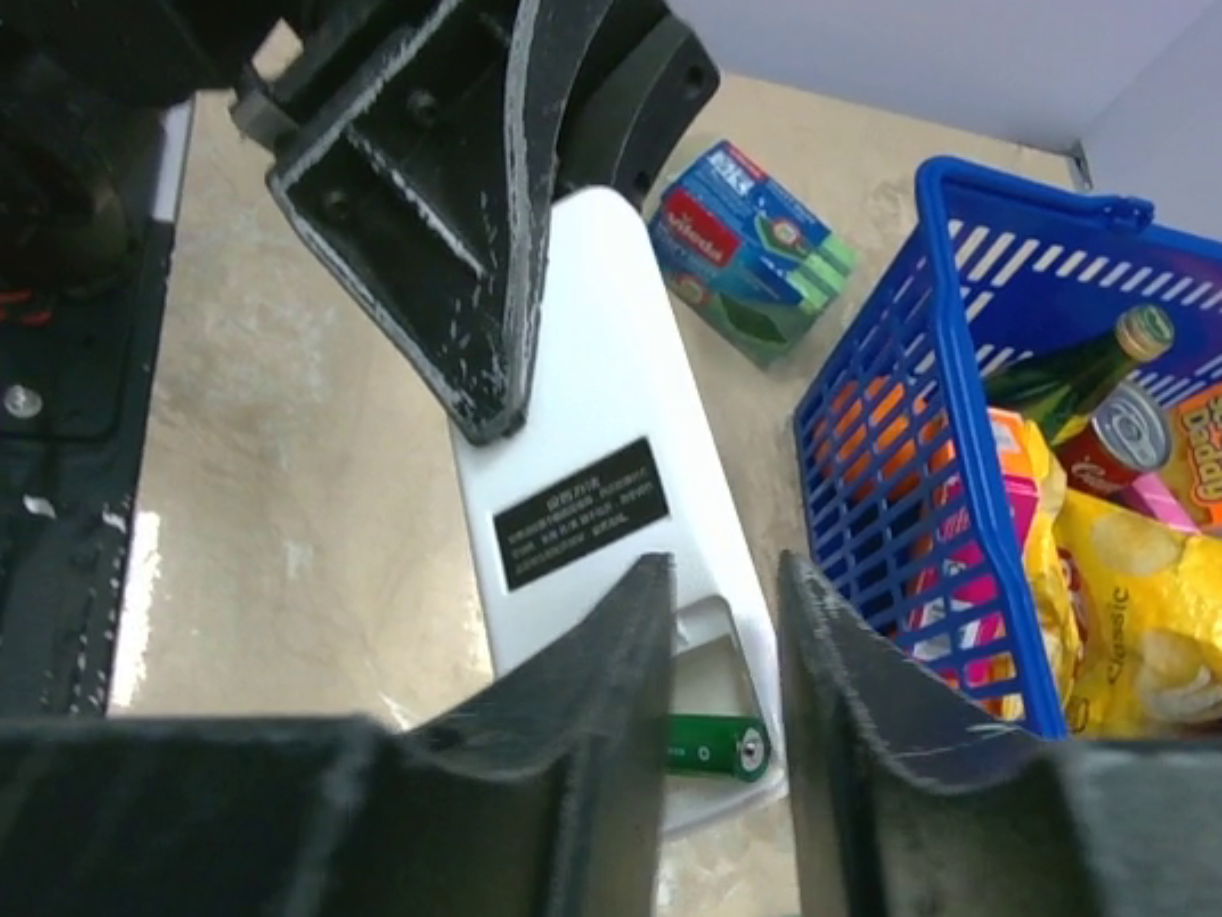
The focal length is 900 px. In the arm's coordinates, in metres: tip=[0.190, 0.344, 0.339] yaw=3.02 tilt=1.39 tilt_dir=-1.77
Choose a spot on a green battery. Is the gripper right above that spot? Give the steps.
Green battery: pixel (705, 744)
Going straight down, the gripper lands at: (711, 581)
Gap right in the image ≈ 0.001 m
Gap up in the image ≈ -0.026 m
Image right, in the arm's axes = (cos(yaw), sin(yaw)) = (cos(3.02), sin(3.02)) = (-0.993, 0.121)
Image up, in the arm's axes = (-sin(yaw), cos(yaw)) = (-0.121, -0.993)
Move = gap right × image right + gap up × image up = 0.001 × (-0.993, 0.121) + (-0.026) × (-0.121, -0.993) = (0.002, 0.026) m
New position = tip + move = (0.190, 0.344) + (0.002, 0.026) = (0.192, 0.370) m
Distance to move = √(0.002² + 0.026²) = 0.026 m
Lined up (within 0.02 m)? 0.026 ≥ 0.02, so no
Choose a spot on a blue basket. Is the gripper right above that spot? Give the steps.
Blue basket: pixel (1045, 277)
Going straight down, the gripper lands at: (711, 581)
Gap right in the image ≈ 0.255 m
Gap up in the image ≈ 0.268 m
Image right, in the arm's axes = (cos(yaw), sin(yaw)) = (cos(3.02), sin(3.02)) = (-0.993, 0.121)
Image up, in the arm's axes = (-sin(yaw), cos(yaw)) = (-0.121, -0.993)
Move = gap right × image right + gap up × image up = 0.255 × (-0.993, 0.121) + 0.268 × (-0.121, -0.993) = (-0.286, -0.235) m
New position = tip + move = (0.190, 0.344) + (-0.286, -0.235) = (-0.096, 0.109) m
Distance to move = √((-0.286)² + (-0.235)²) = 0.370 m
Lined up (within 0.02 m)? 0.370 ≥ 0.02, so no
